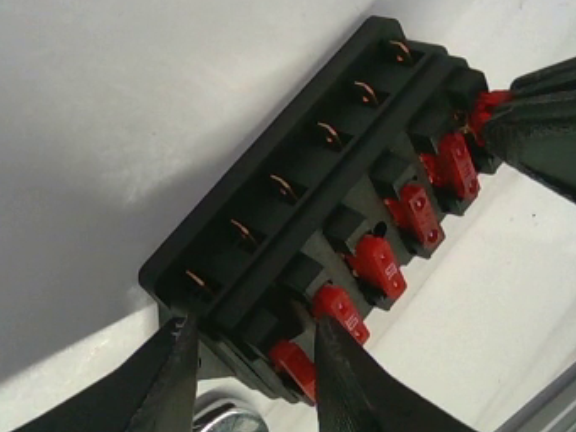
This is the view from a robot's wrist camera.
Operator: between the spot at (260, 135) and the spot at (43, 26) which is further from camera
Format: JSON
Robot: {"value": "spot at (260, 135)"}
Operator: Has the spot at (391, 242) got more than 5 in of space between it and the camera? Format: JSON
Robot: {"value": true}
Operator: What distance is the spot at (54, 336) from the camera at? Use inches. Format: JSON
Robot: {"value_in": 5.6}
